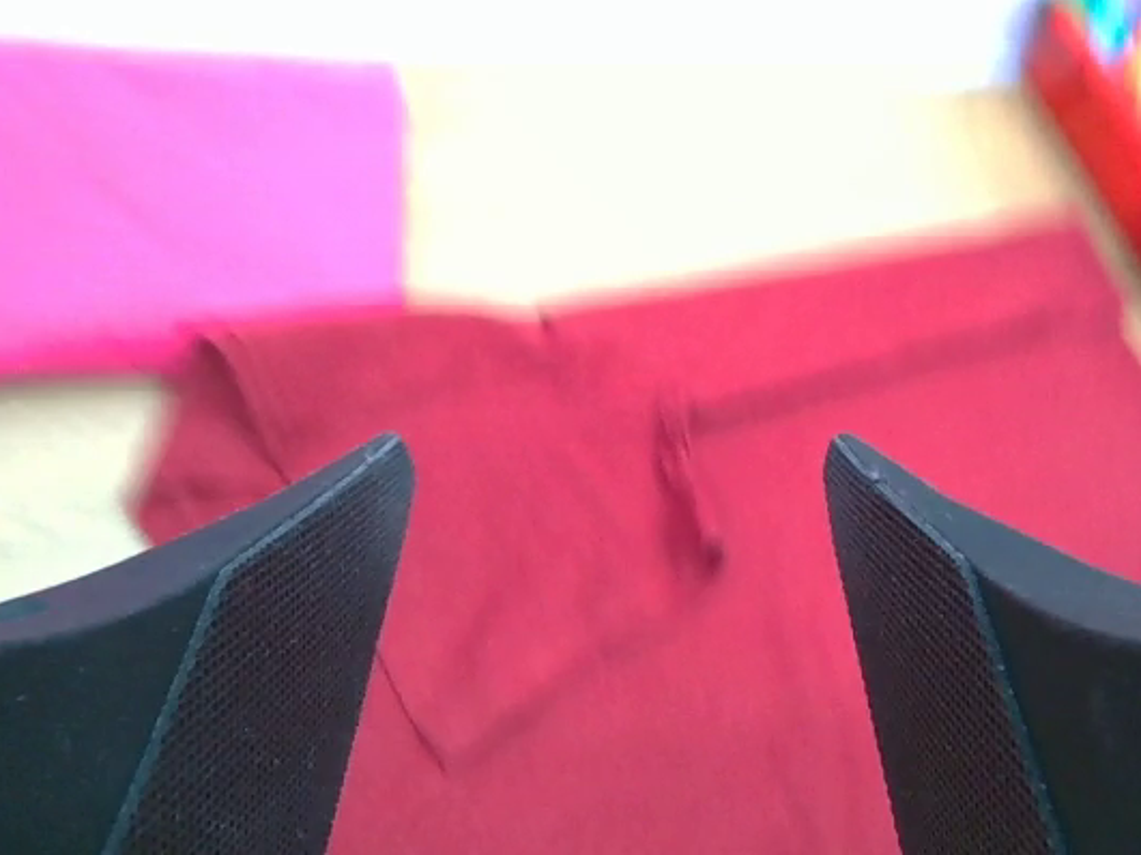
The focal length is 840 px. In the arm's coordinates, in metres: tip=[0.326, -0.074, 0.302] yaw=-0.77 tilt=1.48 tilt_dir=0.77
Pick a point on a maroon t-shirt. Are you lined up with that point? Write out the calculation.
Maroon t-shirt: pixel (615, 671)
Going straight down, the gripper lands at: (467, 734)
Gap right in the picture ≈ 0.067 m
Gap up in the picture ≈ 0.031 m
Picture right, in the arm's axes = (cos(yaw), sin(yaw)) = (cos(-0.77), sin(-0.77)) = (0.718, -0.696)
Picture up, in the arm's axes = (-sin(yaw), cos(yaw)) = (0.696, 0.718)
Move = gap right * picture right + gap up * picture up = 0.067 * (0.718, -0.696) + 0.031 * (0.696, 0.718) = (0.070, -0.024) m
Target = tip + move = (0.326, -0.074) + (0.070, -0.024) = (0.396, -0.098) m
Distance to move = sqrt(0.070^2 + (-0.024)^2) = 0.074 m
Lined up (within 0.02 m)? 0.074 >= 0.02, so no
